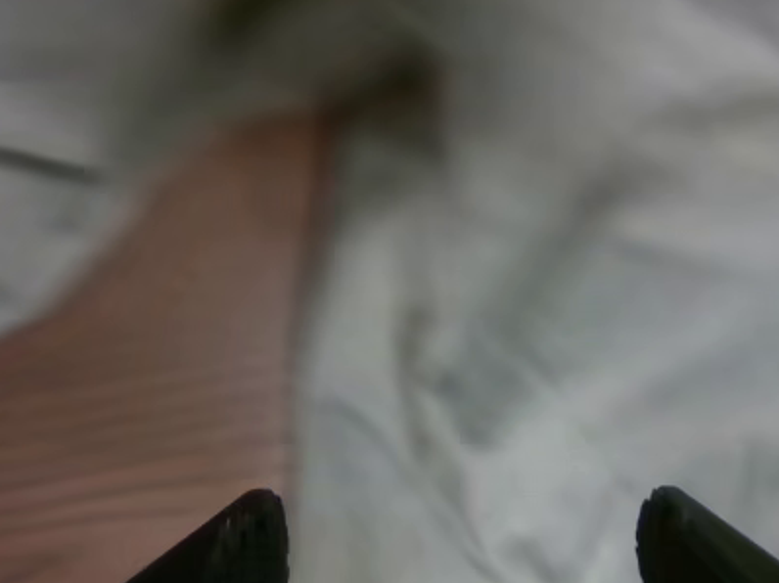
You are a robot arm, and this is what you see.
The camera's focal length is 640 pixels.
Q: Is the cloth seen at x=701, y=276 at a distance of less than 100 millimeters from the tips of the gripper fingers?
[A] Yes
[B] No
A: B
